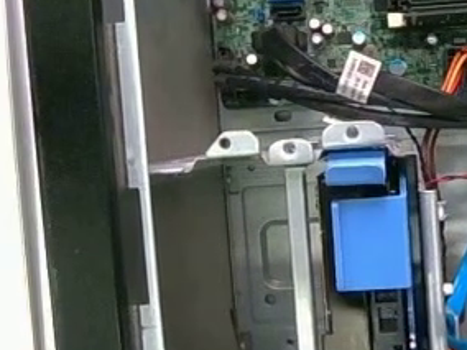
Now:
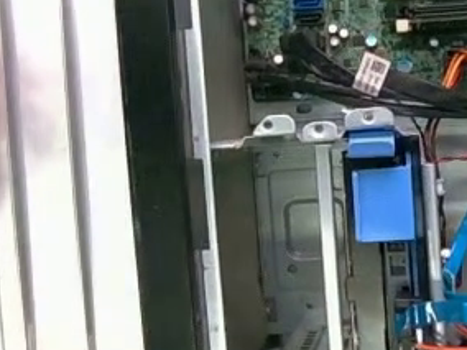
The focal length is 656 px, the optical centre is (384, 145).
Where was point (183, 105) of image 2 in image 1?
[113, 120]
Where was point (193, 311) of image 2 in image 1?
out of view
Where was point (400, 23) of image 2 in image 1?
[392, 17]
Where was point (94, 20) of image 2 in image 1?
hidden
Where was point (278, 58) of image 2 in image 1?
[252, 58]
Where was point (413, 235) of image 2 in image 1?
[410, 283]
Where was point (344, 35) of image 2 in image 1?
[328, 31]
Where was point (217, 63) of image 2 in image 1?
[175, 64]
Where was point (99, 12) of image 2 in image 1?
hidden
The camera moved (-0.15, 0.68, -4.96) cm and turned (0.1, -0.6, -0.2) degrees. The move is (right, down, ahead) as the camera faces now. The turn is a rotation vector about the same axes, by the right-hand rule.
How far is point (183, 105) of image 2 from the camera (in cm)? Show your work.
Same point in image 1: (113, 120)
Lens distortion: small
Without the rotation = (113, 120) rotated by (-0.1, 0.6, 0.2) degrees = (121, 120)
Disparity in x = 121 - 183 = -62 px
Pixels from centre = 121 - 384 = -263 px
Depth = (focal length * move right - pixels from centre * move ahead) / disparity = (656 * (-0.15) - (-263) * (-4.96)) / (-62) = (-98.4 - 1304.48) / (-62) = -1402.88 / (-62) = 22.6 cm
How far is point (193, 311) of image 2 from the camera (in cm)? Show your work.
Same point in image 1: out of view, so can't triangulate
Estimated depth ≈ 22.2 cm
